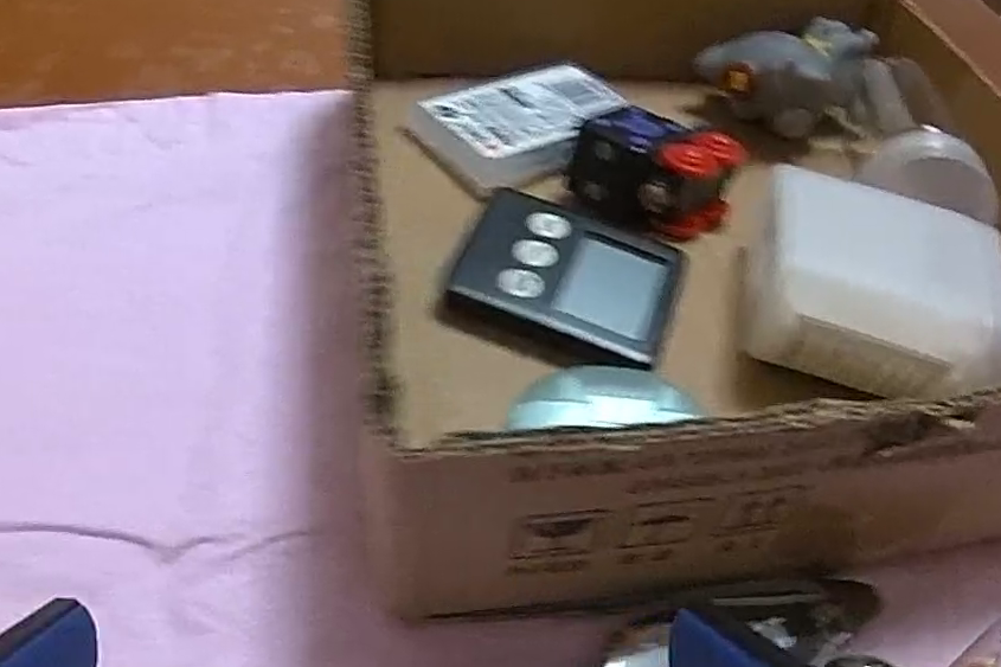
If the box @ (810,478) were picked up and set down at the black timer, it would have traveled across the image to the left.
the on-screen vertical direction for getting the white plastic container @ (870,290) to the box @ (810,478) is down
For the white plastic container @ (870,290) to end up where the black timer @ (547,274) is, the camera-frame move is 3 in to the left, 0 in up and 1 in forward.
